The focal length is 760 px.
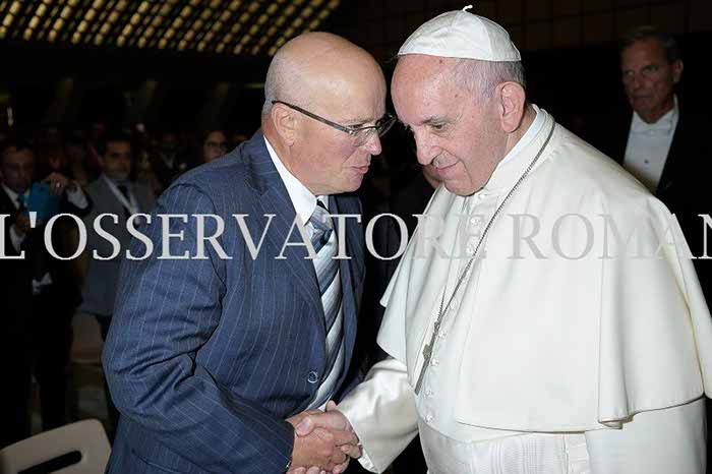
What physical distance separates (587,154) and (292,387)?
0.96m

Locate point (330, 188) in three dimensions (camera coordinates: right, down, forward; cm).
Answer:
(-7, -13, 208)

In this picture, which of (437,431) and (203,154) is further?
(203,154)

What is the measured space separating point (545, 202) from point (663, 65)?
2670mm

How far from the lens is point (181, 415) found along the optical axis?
68.4 inches

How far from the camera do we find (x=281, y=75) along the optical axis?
2006 millimetres

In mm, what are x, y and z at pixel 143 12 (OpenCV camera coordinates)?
(-6476, -6849, 23203)

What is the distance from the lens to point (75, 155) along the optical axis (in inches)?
274

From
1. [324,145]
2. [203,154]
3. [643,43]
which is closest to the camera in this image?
[324,145]

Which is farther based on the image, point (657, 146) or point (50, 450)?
point (657, 146)

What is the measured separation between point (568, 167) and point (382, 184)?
394 inches

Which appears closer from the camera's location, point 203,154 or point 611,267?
point 611,267

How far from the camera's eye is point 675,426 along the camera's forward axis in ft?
5.43

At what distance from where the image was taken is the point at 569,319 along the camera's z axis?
1715mm

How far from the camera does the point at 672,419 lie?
166cm

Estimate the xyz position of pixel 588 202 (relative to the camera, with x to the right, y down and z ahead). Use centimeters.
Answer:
(54, -8, 177)

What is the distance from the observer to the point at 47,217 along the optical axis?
15.0 feet

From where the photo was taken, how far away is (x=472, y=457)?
6.20 ft

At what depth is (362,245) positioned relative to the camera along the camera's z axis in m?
2.39

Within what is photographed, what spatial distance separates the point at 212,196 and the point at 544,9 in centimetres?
1314

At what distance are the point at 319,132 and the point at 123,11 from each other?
75.9 ft

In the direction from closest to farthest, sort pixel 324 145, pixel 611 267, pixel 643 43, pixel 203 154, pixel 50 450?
pixel 611 267 < pixel 324 145 < pixel 50 450 < pixel 643 43 < pixel 203 154

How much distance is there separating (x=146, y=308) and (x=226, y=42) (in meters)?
25.4
